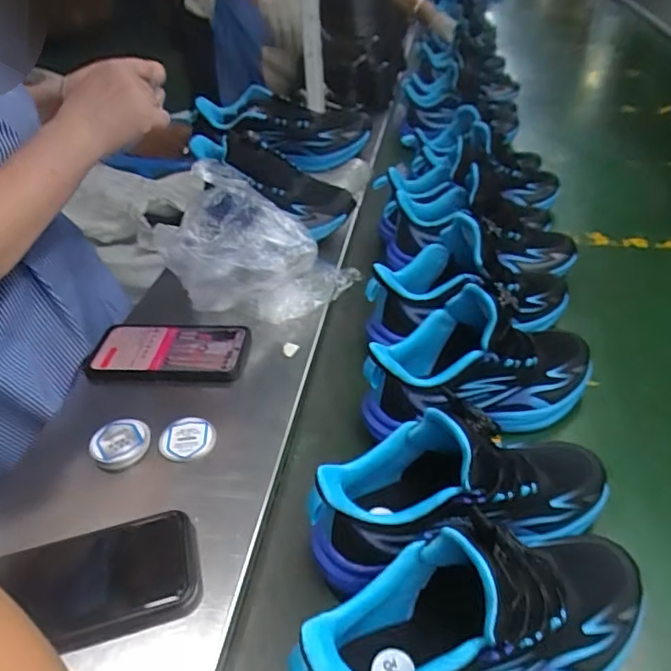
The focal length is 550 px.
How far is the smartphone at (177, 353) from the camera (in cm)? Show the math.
Opposite edges: (92, 353), (247, 355)
True size across the line of sight ≈ 16.6 cm
Size in the image = √((247 − 92)² + (355 − 353)²) = 155 px
Depth = focal length × true size / size in the image = 550 × 16.6 / 155 = 58.9 cm
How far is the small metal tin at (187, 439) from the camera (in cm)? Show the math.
Opposite edges: (159, 438), (216, 438)
True size across the line of sight ≈ 5.2 cm
Size in the image = 216 − 159 = 57 px
Depth = focal length × true size / size in the image = 550 × 5.2 / 57 = 50.2 cm
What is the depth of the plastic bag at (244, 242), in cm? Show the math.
Opposite edges: (194, 165), (350, 287)
True size across the line of sight ≈ 23.3 cm
Size in the image = √((350 − 194)² + (287 − 165)²) = 198 px
Depth = focal length × true size / size in the image = 550 × 23.3 / 198 = 64.7 cm
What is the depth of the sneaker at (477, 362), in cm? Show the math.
Opposite edges: (364, 365), (590, 353)
True size across the line of sight ≈ 20.6 cm
Size in the image = √((590 − 364)² + (365 − 353)²) = 226 px
Depth = focal length × true size / size in the image = 550 × 20.6 / 226 = 50.1 cm
